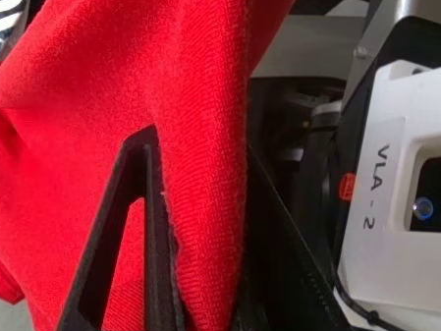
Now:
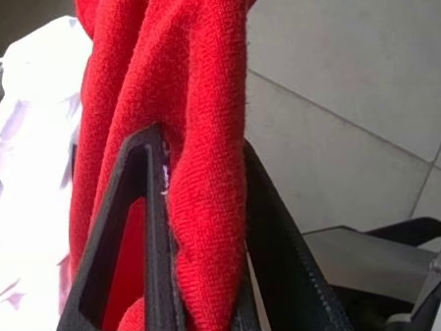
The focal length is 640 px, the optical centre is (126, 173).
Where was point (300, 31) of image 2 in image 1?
out of view
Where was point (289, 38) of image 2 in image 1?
out of view
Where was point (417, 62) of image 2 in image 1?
out of view
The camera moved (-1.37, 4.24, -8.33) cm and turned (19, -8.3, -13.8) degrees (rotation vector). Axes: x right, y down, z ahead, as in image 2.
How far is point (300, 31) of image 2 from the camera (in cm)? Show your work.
Match in image 1: out of view, so can't triangulate
Depth: about 122.5 cm
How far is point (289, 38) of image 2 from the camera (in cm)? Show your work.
Match in image 1: out of view, so can't triangulate
Depth: about 121.9 cm
